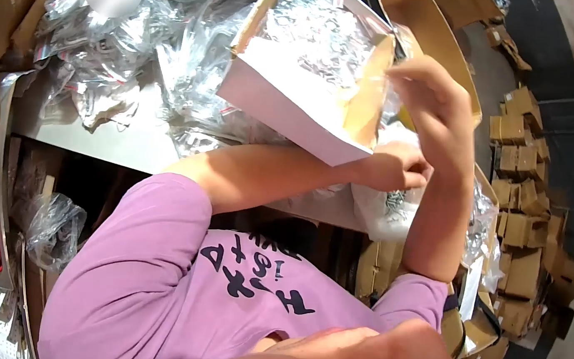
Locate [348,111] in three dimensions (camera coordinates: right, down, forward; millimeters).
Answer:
(78, -86, 309)

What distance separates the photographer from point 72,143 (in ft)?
0.910

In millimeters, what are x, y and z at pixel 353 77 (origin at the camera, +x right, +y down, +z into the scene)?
(93, -140, 325)

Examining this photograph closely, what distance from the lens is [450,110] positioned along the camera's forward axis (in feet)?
0.599

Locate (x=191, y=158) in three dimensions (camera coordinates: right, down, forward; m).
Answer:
(-0.109, -0.024, 0.281)

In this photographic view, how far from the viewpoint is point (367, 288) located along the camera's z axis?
0.636m

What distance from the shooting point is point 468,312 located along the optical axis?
22.11 inches

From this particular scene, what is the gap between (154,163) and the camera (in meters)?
0.329

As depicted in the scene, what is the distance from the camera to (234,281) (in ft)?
0.839

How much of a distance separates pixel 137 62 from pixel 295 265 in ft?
1.183

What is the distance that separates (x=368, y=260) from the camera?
25.70 inches

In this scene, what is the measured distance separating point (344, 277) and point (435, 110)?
659 mm

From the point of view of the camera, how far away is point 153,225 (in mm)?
186

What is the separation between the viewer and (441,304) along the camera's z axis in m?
0.276
